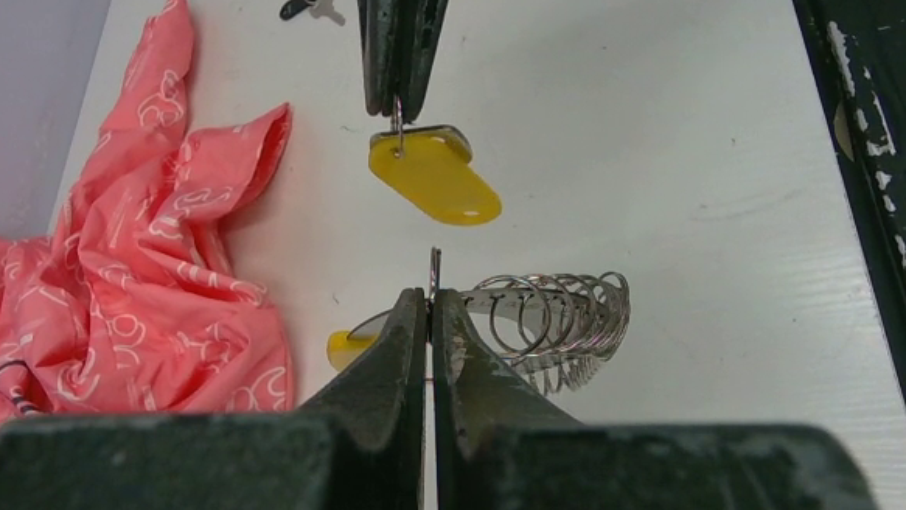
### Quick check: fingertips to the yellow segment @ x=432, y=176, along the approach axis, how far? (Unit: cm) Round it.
2 cm

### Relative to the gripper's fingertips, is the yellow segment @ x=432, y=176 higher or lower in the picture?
higher

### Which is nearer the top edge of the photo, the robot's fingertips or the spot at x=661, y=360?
the robot's fingertips

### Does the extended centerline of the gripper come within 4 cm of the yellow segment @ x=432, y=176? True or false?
true

